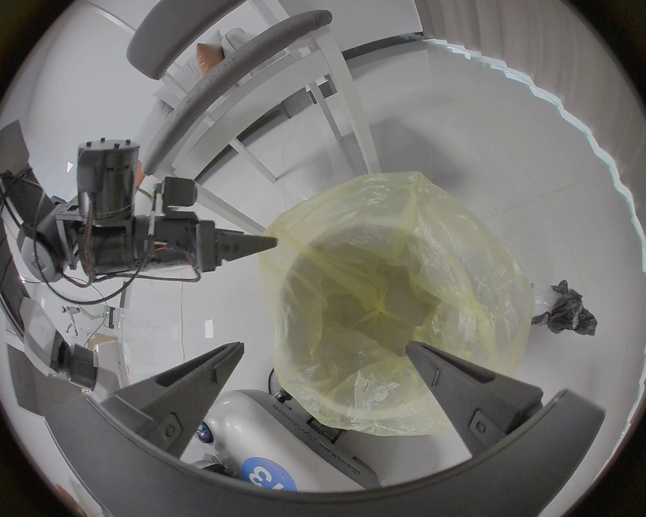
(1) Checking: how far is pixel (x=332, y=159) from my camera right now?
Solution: 60.7 centimeters
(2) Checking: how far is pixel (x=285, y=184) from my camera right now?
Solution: 68.0 centimeters
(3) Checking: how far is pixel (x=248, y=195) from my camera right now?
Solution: 78.2 centimeters
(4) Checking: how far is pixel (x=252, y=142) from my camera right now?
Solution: 101.0 centimeters
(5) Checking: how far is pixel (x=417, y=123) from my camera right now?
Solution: 49.5 centimeters
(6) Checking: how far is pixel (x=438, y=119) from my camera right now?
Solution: 46.1 centimeters
